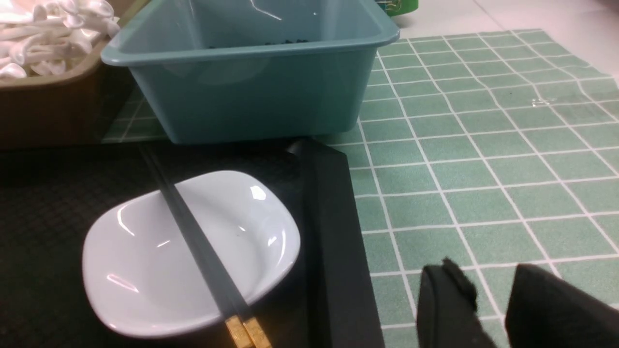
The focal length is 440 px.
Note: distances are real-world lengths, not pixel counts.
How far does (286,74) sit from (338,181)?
0.308 feet

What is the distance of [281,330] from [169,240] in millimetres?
105

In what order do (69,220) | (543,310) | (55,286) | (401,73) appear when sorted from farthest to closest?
1. (401,73)
2. (69,220)
3. (55,286)
4. (543,310)

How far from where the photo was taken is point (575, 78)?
50.5 centimetres

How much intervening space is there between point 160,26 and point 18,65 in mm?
134

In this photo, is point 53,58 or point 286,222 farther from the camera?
point 53,58

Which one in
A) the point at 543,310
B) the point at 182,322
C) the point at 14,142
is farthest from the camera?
the point at 14,142

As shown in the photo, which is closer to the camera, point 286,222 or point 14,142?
point 286,222

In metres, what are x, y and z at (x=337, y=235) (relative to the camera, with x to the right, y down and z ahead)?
(0.013, 0.035, 0.286)

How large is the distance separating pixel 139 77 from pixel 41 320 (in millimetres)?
177

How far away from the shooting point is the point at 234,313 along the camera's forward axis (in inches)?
9.32

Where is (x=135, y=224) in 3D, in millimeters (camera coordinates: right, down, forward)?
(-125, 29, 302)

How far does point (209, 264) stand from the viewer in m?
0.28

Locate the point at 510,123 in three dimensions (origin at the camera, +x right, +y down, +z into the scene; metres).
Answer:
(0.189, -0.058, 0.434)

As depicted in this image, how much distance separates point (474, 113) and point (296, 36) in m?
0.26

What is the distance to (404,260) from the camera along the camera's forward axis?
30.2 centimetres

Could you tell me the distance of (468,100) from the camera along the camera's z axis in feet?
1.55

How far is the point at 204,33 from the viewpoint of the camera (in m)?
0.57

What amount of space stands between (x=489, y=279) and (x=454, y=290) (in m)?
0.21

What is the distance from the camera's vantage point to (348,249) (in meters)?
0.28

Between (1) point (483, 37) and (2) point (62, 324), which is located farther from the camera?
(1) point (483, 37)

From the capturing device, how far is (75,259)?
30.5 centimetres

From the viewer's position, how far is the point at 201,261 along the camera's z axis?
0.916 ft
